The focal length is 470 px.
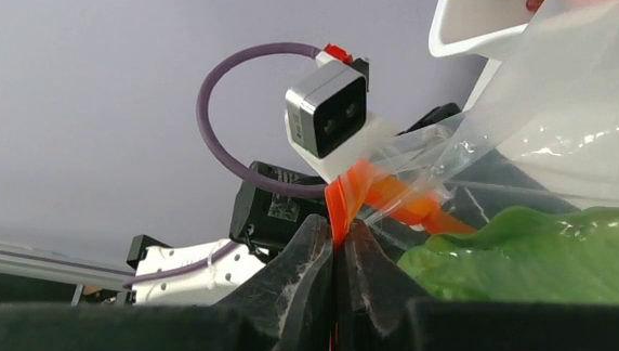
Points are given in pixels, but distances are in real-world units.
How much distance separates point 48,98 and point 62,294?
1.232ft

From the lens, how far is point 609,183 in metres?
0.318

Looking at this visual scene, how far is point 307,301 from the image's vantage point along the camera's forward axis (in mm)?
82

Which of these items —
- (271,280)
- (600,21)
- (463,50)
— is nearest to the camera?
(271,280)

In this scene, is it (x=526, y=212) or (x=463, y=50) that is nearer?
(x=526, y=212)

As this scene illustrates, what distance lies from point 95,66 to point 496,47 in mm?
534

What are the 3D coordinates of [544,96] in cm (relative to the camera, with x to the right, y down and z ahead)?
(18.3, -6.1, 34.6)

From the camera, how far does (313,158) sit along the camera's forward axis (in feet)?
0.913

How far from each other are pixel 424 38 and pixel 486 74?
10.9 cm

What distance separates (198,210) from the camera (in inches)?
32.09

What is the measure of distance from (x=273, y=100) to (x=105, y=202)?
326mm

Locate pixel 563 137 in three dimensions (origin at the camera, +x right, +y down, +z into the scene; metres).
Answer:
(0.191, -0.029, 0.336)

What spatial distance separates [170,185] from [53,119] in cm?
19.4

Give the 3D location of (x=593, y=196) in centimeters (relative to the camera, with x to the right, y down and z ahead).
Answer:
(20.4, 1.5, 31.9)

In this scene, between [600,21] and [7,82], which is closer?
[600,21]

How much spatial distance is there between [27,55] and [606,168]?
70.3cm

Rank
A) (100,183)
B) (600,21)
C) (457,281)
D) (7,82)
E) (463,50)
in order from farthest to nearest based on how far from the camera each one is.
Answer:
(100,183) > (7,82) > (463,50) > (600,21) > (457,281)

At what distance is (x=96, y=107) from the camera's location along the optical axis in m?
0.704

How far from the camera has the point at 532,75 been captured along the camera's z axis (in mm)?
351

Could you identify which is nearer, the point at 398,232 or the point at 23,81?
the point at 398,232

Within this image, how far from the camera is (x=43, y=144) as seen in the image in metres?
0.728

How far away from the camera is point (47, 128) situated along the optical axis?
714mm

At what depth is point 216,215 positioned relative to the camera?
82.2cm
